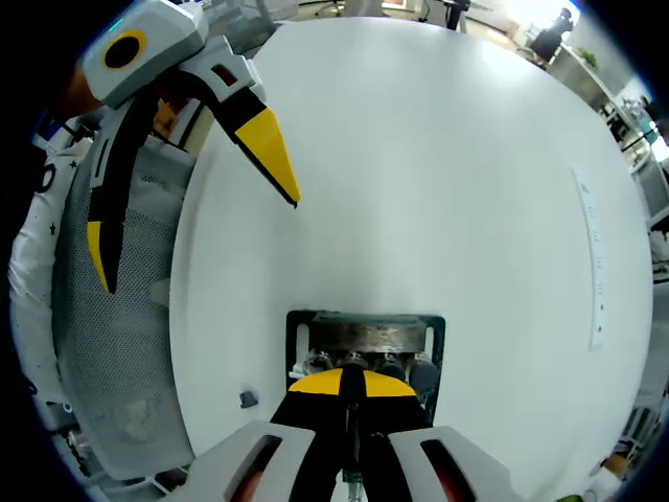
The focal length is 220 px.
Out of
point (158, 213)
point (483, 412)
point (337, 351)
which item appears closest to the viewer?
point (337, 351)

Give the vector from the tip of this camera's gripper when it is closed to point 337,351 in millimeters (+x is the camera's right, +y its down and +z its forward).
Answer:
(-10, -5, 16)

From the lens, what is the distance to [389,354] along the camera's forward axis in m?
0.137

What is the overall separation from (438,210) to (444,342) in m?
0.122

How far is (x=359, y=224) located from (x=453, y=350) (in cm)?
14.5

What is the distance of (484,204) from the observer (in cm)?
19.3

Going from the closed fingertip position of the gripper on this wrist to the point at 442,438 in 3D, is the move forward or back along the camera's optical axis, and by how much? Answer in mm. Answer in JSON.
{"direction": "back", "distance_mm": 79}

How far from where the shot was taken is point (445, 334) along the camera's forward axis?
0.587 ft

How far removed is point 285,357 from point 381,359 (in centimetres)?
9.0

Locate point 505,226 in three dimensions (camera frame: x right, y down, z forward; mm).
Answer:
(169, -42, 189)

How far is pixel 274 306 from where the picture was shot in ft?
0.625

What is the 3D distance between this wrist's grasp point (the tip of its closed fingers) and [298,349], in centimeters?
7.4

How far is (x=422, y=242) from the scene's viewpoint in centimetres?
19.1

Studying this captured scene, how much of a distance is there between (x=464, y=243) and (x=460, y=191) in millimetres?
54

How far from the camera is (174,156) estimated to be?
19.8 cm

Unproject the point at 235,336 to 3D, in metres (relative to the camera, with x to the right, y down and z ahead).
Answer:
(-0.106, 0.067, 0.189)

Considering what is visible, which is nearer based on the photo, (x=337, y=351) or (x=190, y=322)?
(x=337, y=351)

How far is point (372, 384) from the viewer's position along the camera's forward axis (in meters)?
0.090

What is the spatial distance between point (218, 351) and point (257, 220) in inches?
5.49

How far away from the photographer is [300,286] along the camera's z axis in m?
0.192

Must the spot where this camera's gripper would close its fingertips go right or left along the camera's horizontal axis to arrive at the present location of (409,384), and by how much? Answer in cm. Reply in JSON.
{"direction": "right", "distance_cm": 3.4}

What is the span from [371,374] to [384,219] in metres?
0.138

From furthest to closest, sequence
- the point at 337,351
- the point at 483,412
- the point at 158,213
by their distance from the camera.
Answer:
the point at 158,213
the point at 483,412
the point at 337,351

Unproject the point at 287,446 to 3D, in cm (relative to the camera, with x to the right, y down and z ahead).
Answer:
(-1.6, 5.0, 4.5)

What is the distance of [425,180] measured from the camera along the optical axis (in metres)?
0.200

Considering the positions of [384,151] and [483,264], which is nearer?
[483,264]

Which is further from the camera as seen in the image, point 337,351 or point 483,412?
point 483,412
